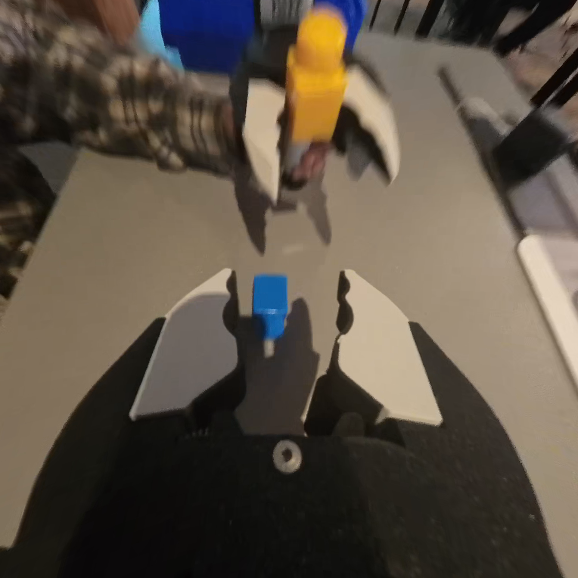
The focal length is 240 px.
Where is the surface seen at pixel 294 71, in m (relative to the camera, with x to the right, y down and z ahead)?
(0.003, -0.130, 0.145)

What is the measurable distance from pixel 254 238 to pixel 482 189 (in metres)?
0.356

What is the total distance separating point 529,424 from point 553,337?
11.1cm

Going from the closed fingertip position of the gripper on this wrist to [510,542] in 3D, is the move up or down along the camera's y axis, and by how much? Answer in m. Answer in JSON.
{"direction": "down", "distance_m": 0.053}

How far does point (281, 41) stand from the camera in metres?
0.184

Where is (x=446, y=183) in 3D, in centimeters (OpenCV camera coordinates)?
(23.6, -15.8, 36.3)

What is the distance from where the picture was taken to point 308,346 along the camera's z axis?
240 millimetres

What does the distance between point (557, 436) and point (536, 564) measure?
30.5cm

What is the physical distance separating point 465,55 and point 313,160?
2.066 ft

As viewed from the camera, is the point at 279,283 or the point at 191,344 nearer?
the point at 191,344

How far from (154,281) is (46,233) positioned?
129 millimetres

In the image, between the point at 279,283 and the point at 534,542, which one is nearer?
the point at 534,542

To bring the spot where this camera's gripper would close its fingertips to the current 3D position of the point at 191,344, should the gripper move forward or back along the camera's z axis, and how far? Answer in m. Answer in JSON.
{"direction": "back", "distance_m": 0.064}

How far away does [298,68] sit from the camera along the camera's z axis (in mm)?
144

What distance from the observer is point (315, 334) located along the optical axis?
0.806ft

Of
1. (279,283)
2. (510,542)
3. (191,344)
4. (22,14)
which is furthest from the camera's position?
(22,14)

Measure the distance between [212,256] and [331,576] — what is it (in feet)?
0.859

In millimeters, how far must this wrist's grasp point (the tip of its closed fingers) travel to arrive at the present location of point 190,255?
165

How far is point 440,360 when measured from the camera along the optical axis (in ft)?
0.250

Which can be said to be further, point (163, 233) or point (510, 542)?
point (163, 233)

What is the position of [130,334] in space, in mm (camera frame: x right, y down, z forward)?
(-147, 42, 226)

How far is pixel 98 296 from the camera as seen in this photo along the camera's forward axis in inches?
9.29

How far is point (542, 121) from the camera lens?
0.359 metres

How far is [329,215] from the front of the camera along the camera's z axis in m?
0.312

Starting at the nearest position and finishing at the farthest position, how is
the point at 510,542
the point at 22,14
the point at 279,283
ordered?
the point at 510,542
the point at 279,283
the point at 22,14

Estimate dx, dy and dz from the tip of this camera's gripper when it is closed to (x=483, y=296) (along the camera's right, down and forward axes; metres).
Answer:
(0.231, 0.018, 0.144)

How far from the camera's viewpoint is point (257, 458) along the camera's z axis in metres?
0.049
